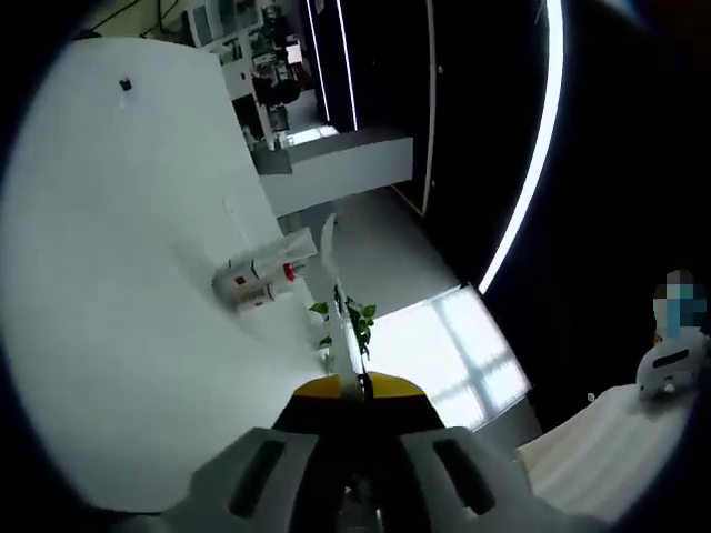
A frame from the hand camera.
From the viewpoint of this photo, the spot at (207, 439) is 16.2 centimetres away.
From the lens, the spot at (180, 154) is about 28.3 centimetres away.
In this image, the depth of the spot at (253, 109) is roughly 189.2 centimetres.
